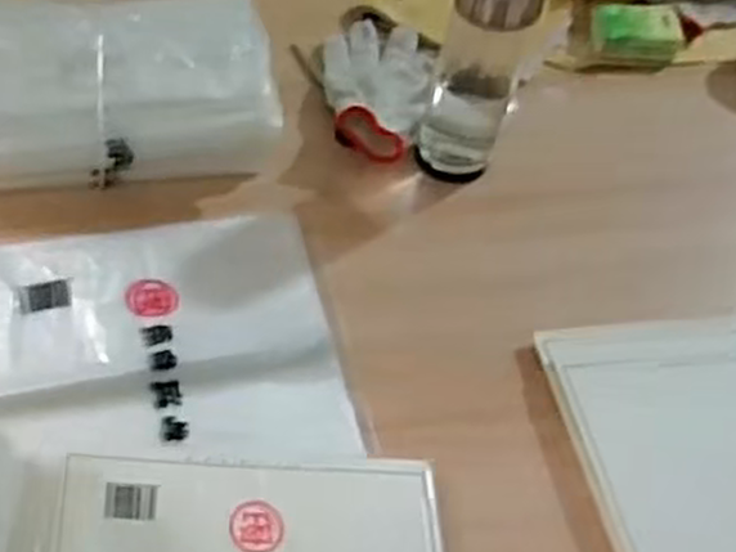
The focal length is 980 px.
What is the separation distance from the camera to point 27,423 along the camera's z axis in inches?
27.24

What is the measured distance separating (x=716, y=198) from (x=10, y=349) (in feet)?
2.076

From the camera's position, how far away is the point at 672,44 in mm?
1043

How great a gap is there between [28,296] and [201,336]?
0.481 feet

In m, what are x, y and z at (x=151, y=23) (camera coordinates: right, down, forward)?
(-0.187, -0.217, 0.849)

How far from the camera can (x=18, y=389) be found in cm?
71.0

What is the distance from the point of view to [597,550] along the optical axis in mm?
694

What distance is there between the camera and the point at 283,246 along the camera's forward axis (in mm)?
827

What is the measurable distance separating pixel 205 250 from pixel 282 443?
19.1 cm

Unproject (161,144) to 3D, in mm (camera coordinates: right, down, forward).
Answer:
(-174, -111, 825)

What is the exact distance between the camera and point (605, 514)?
712 millimetres

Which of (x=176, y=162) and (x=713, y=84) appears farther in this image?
(x=713, y=84)

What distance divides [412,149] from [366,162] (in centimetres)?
4.2

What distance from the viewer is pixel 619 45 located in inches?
41.04

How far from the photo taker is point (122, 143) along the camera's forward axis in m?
0.815

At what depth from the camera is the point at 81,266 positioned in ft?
2.591

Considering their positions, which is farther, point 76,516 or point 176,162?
point 176,162

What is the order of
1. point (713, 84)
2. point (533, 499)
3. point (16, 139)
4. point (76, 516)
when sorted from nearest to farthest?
1. point (76, 516)
2. point (533, 499)
3. point (16, 139)
4. point (713, 84)

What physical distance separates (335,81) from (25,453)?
0.476 metres

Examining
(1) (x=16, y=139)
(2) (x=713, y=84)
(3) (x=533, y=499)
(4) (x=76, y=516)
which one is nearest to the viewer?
(4) (x=76, y=516)

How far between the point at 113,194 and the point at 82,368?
18.9 cm

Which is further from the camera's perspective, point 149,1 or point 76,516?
point 149,1

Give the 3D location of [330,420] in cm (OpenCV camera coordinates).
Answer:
(-2.9, 10.6, 73.2)
